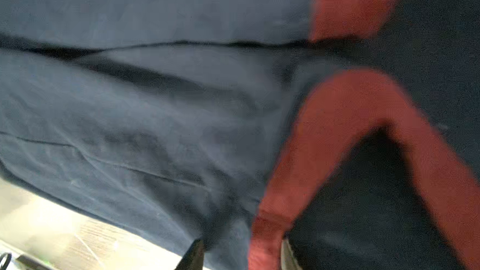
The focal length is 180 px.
Prompt: What is the fingertip distance to the red-trimmed strap at (x=339, y=9)? Use inches.
Response: 3.9 inches

